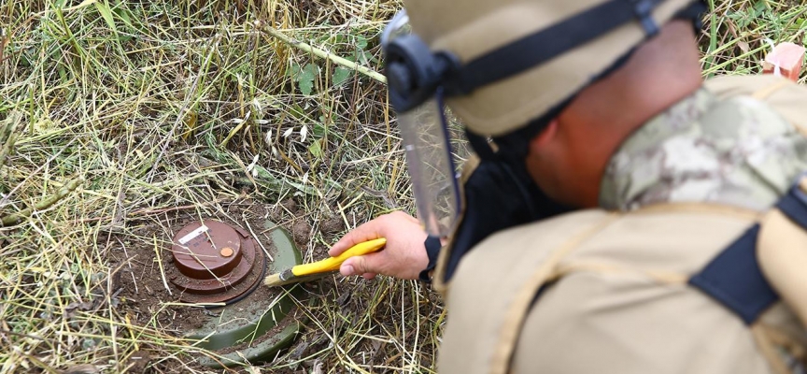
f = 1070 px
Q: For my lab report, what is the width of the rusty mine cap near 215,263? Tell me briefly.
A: About 0.14 m, judging by the image.
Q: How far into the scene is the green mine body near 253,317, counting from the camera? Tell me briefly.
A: Somewhere near 1.59 m.
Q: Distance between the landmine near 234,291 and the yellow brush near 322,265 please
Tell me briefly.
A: approx 0.14 m
